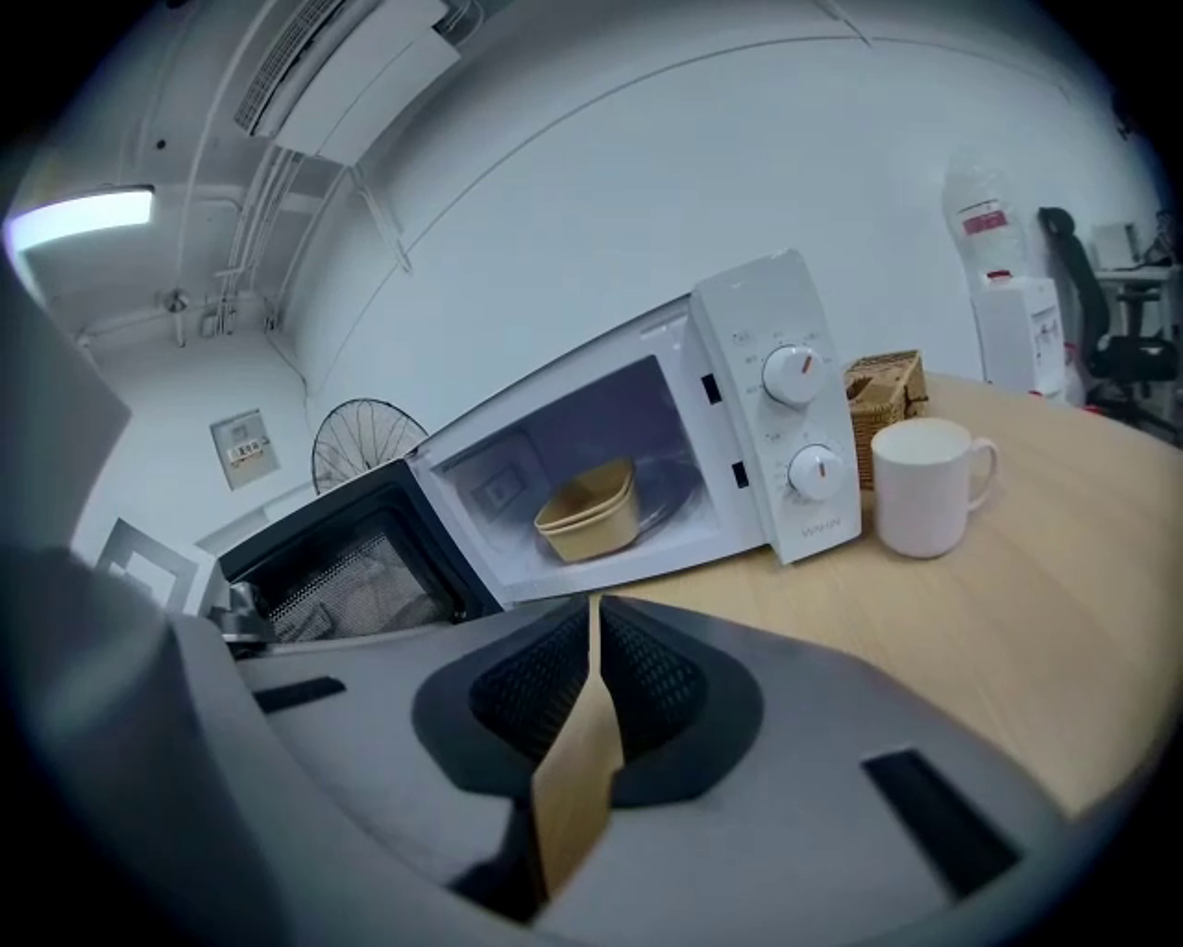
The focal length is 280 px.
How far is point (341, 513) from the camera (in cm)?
22.2
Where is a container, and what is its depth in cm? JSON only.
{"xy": [586, 513], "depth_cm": 29.0}
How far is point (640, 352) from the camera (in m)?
0.22
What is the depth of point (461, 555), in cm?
32.6
